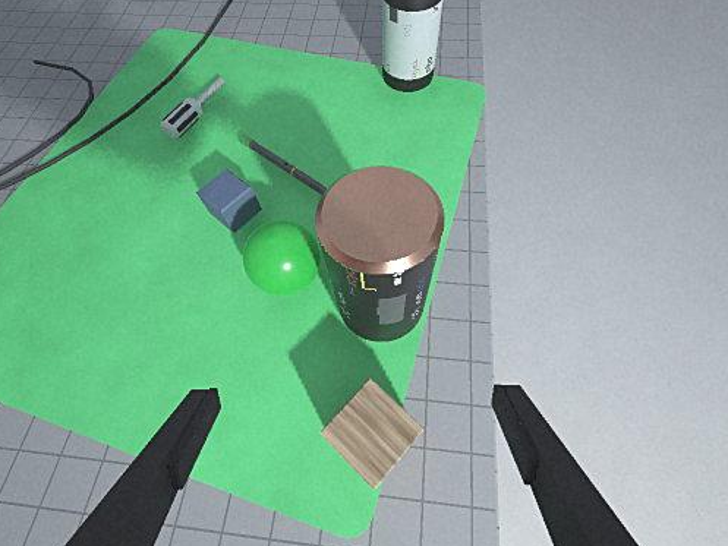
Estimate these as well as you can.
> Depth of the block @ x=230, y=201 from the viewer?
314 mm
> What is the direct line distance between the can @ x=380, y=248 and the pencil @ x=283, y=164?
211 mm
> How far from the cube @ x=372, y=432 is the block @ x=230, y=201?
207 mm
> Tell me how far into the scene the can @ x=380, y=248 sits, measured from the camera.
186 mm
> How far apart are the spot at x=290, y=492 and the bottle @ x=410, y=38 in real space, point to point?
380 mm
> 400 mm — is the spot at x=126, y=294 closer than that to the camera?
Yes
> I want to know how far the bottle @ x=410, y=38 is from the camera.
355 mm
